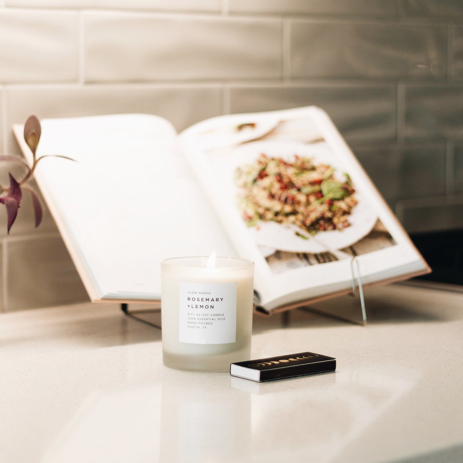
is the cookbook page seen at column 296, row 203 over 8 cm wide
yes

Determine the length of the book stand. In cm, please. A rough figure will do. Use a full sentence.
From one end to the other, the book stand is roughly 27 cm.

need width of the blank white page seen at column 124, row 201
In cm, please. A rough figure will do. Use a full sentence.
Measured across, the blank white page seen at column 124, row 201 comes to 22 cm.

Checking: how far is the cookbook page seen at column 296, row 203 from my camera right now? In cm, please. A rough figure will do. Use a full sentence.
Seen from the camera, the cookbook page seen at column 296, row 203 lies at a depth of 109 cm.

